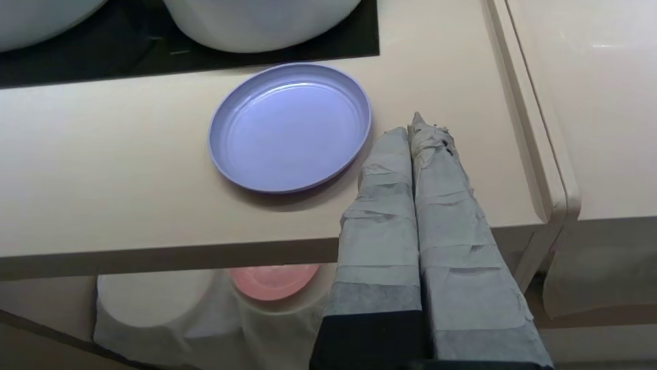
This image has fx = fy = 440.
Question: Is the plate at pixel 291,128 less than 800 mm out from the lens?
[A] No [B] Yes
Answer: [B] Yes

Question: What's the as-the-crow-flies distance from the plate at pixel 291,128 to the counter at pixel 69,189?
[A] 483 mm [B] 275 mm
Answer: [B] 275 mm

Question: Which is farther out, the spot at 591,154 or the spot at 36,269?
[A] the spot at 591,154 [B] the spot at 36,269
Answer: [B] the spot at 36,269

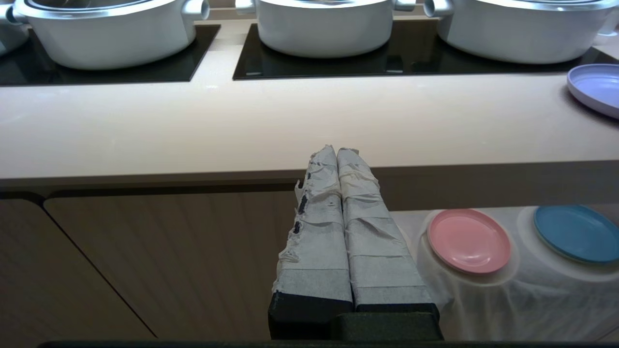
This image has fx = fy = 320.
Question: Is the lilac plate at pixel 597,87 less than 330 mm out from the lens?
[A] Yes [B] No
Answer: [B] No

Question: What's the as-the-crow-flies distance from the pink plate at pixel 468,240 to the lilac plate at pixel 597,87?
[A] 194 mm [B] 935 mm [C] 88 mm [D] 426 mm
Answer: [D] 426 mm

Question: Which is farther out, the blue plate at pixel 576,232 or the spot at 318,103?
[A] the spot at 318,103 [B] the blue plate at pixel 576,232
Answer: [B] the blue plate at pixel 576,232

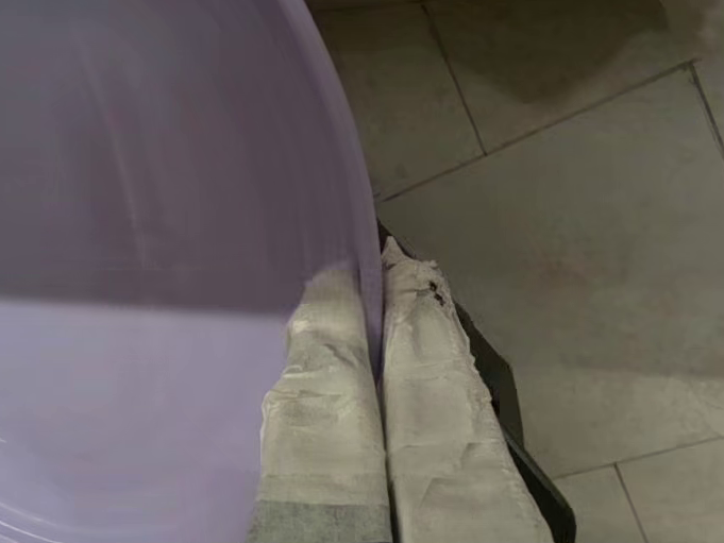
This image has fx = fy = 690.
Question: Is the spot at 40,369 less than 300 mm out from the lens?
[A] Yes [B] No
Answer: [A] Yes

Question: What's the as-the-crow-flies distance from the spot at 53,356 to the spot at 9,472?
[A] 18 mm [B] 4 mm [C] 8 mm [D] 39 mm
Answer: [D] 39 mm

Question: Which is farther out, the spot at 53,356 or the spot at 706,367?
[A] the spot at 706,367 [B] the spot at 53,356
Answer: [A] the spot at 706,367

